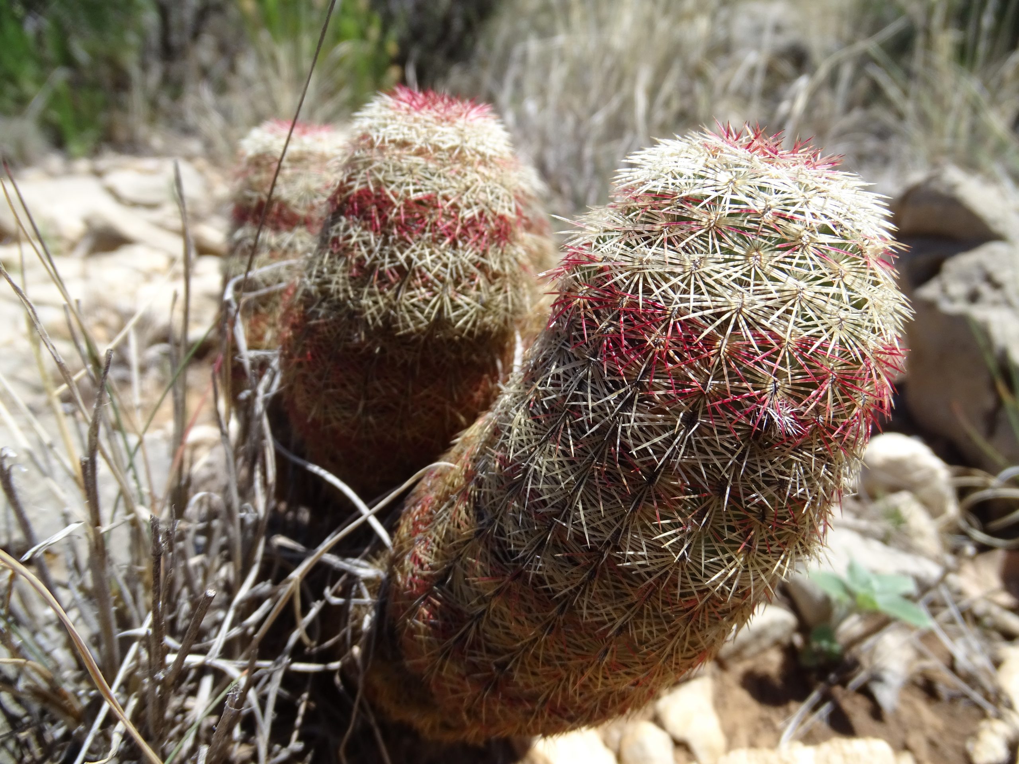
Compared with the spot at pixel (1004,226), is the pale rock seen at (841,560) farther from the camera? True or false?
false
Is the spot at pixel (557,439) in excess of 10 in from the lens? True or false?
false
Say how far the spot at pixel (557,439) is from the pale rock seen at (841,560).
around 8.2 in
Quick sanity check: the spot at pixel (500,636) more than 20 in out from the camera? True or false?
false
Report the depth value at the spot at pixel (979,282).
around 17.8 in
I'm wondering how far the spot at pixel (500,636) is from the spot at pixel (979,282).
around 13.2 in
